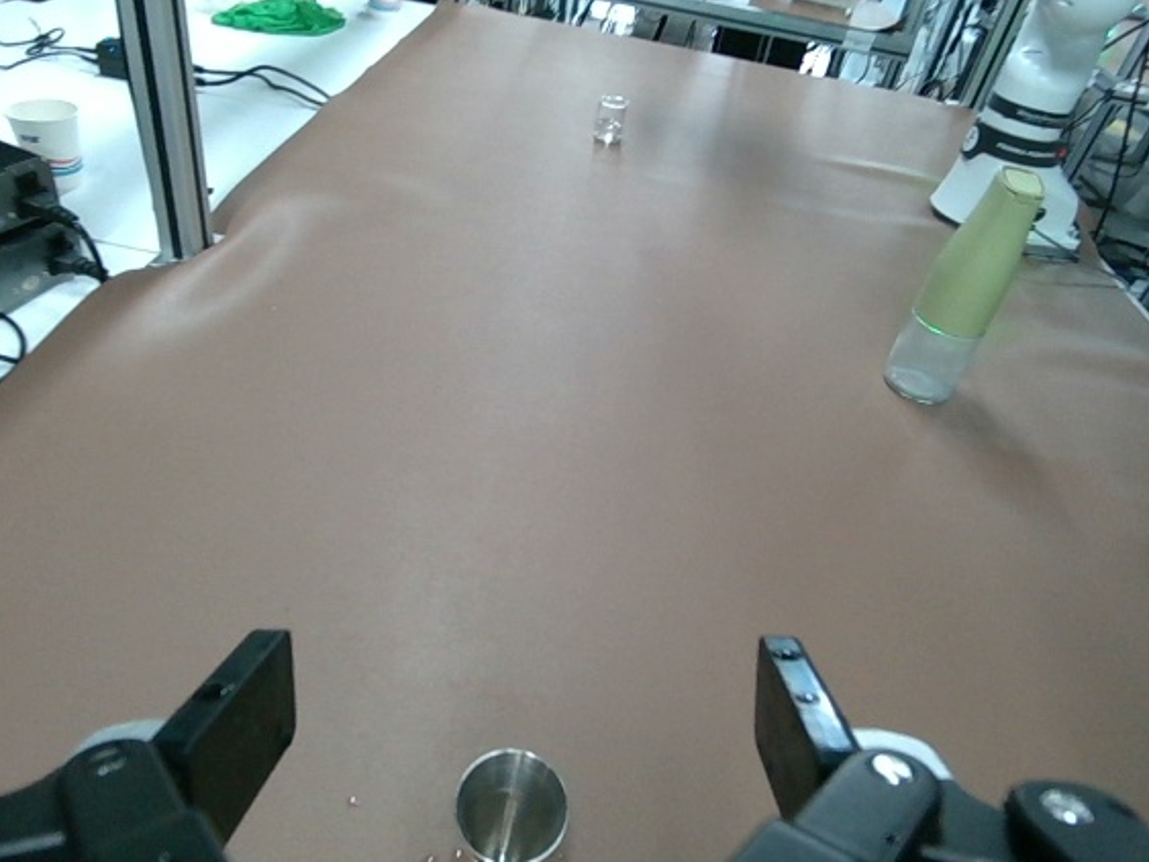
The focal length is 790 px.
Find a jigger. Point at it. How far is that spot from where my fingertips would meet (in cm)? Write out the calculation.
Where the fingertips would meet: pixel (526, 680), depth ≈ 16.4 cm
Jigger: pixel (509, 803), depth ≈ 34.0 cm
Forward = object depth - fingertip depth = 34.0 - 16.4 = 17.6 cm
Right of the fingertips ≈ -1.8 cm
Down from the fingertips ≈ 12.0 cm
Straight-line distance = √(forward² + right² + down²) = √(17.6² + (-1.8)² + 12.0²) = 21.4 cm
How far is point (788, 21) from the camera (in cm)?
223.6
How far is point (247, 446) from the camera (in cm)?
61.8
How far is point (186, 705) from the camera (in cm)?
12.0
